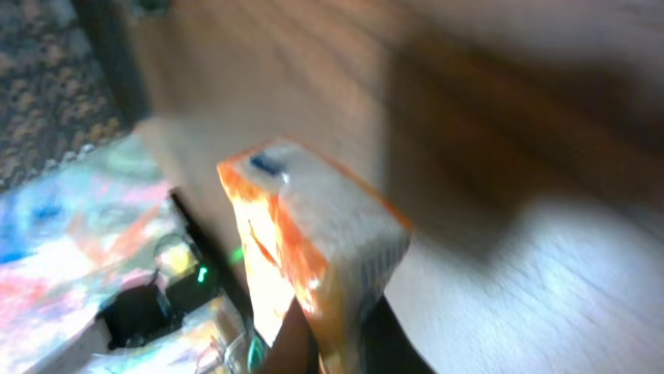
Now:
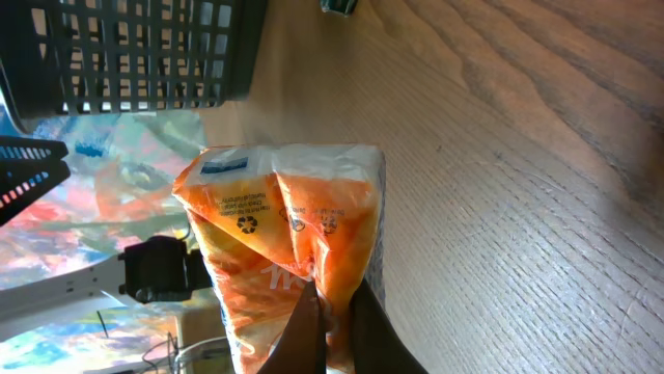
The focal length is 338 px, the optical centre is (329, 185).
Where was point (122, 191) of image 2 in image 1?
[103, 234]
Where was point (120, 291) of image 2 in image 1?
[110, 347]
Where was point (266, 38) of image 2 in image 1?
[135, 49]
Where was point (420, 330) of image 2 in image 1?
hidden
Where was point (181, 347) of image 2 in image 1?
[226, 344]
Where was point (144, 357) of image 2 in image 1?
[198, 364]
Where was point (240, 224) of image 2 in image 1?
moved
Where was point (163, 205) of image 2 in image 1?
[149, 231]
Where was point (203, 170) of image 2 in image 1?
moved
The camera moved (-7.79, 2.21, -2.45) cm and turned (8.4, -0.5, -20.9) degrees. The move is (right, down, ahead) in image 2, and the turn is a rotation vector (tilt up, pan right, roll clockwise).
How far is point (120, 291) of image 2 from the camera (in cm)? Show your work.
Match in image 1: (110, 347)
Lens distortion: small
Without the rotation = (110, 347) rotated by (-8.4, 0.5, 20.9) degrees = (45, 313)
Shift in x = 45 - 120 = -75 px
Pixels from centre = 45 - 329 = -284 px
Depth = (focal length × move right - pixels from centre × move ahead) / shift = (338 × (-7.79) - (-284) × (-2.45)) / (-75) = (-2633.02 - 695.8) / (-75) = -3328.82 / (-75) = 44.4 cm
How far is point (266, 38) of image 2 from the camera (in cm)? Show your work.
Match in image 1: (135, 49)
Lens distortion: small
Without the rotation = (135, 49) rotated by (-8.4, 0.5, 20.9) degrees = (199, 48)
Shift in x = 199 - 266 = -67 px
Pixels from centre = 199 - 329 = -130 px
Depth = (focal length × move right - pixels from centre × move ahead) / shift = (338 × (-7.79) - (-130) × (-2.45)) / (-67) = (-2633.02 - 318.5) / (-67) = -2951.52 / (-67) = 44.1 cm
